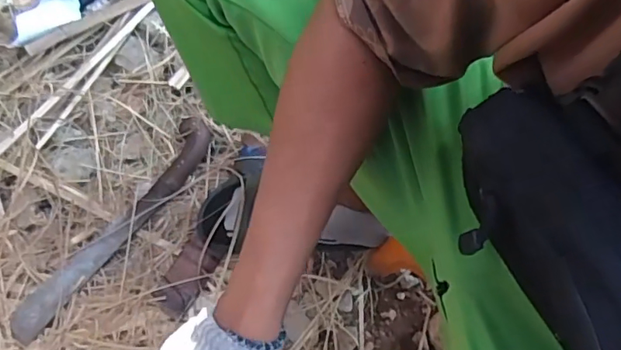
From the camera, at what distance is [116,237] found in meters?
0.734

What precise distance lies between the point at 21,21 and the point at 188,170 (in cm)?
36.3

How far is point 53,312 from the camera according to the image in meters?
0.692

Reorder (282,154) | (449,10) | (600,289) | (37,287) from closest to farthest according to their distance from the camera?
(600,289) → (449,10) → (282,154) → (37,287)

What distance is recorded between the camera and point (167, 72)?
2.705ft

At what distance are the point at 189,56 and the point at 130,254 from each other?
336 mm

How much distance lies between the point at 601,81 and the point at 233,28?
1.045 ft

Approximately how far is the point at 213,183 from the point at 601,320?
25.08 inches

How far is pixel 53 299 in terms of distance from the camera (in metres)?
0.696

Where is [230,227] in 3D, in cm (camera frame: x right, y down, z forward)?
(-11.2, 7.4, 70.2)

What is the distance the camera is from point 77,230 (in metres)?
0.757

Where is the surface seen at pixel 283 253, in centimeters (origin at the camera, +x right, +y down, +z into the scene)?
(-2.0, 5.7, 36.8)

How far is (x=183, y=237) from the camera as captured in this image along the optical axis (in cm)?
75.4

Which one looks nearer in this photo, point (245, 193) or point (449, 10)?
point (449, 10)

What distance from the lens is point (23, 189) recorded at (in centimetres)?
73.2

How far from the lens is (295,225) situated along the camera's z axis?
367mm

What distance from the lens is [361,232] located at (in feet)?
2.293

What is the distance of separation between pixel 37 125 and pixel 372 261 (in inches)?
21.61

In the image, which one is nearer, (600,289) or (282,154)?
(600,289)

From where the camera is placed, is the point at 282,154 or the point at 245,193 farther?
the point at 245,193

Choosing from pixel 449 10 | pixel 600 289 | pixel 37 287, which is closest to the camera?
pixel 600 289

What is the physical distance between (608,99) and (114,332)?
666mm

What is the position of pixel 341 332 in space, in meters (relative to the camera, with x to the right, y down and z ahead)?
(0.043, 0.225, 0.719)
